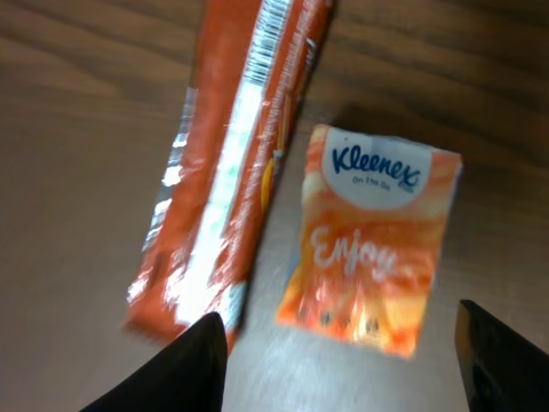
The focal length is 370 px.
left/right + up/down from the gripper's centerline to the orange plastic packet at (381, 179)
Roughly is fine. right: 2cm, up: 3cm
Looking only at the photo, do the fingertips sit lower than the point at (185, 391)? no
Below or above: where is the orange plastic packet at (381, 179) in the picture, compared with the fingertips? above
